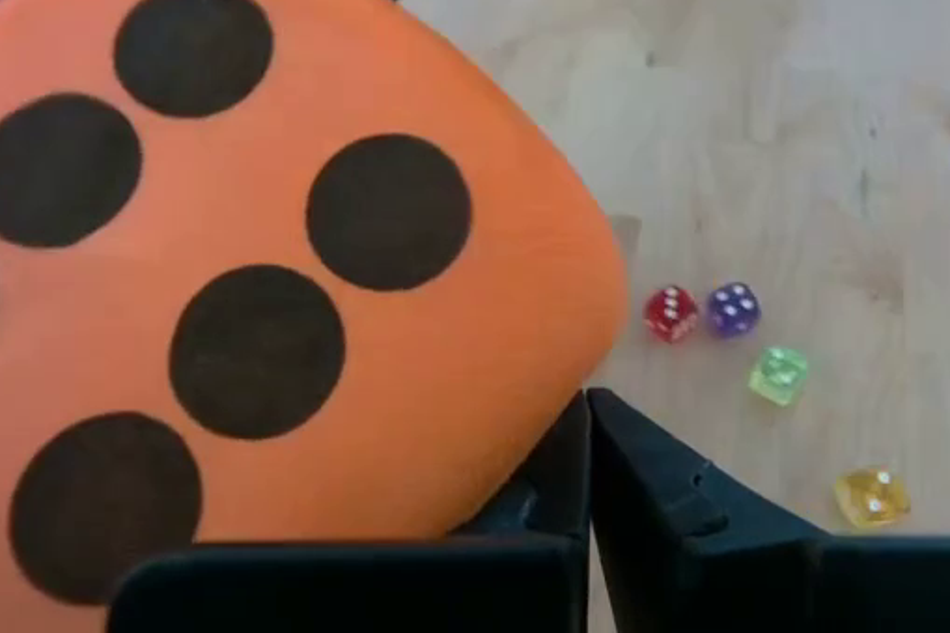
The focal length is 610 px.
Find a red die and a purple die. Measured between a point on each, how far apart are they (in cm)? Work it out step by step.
Red die: at (669, 314), depth ~ 20.8 cm
Purple die: at (732, 305), depth ~ 20.6 cm
Gap across the image ~ 2.1 cm
Depth gap = 20.8 - 20.6 = 0.2 cm
Distance = sqrt(gap across the image**2 + depth gap**2) = sqrt(2.1**2 + 0.2**2) = 2.1 cm
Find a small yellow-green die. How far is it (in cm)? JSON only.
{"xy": [781, 370], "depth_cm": 19.1}
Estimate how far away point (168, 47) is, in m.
0.083
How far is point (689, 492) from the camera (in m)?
0.067
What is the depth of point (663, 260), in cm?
22.3
